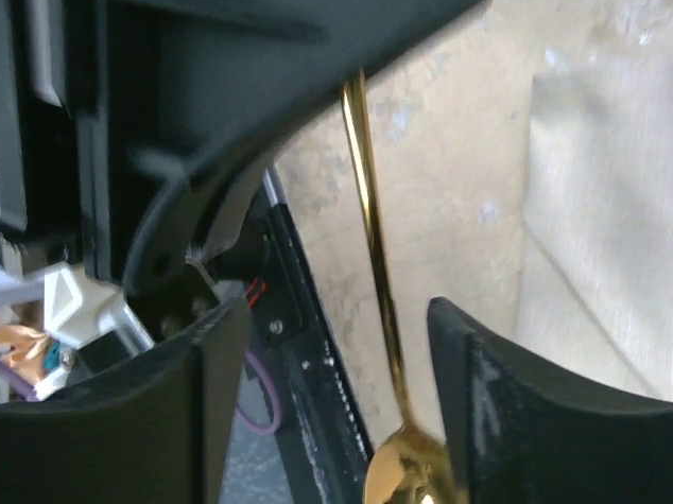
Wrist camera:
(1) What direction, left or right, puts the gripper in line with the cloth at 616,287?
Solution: Right!
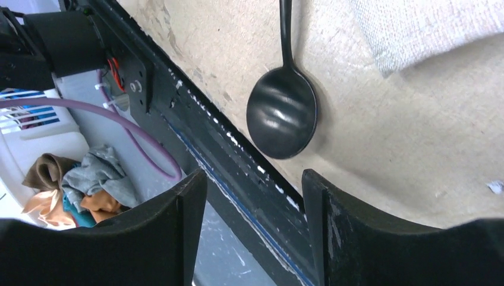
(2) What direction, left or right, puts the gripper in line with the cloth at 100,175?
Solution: Left!
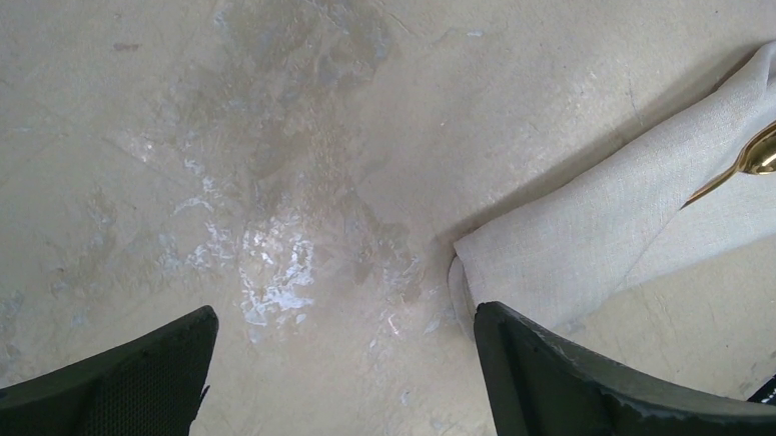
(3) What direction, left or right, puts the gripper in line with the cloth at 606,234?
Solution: Right!
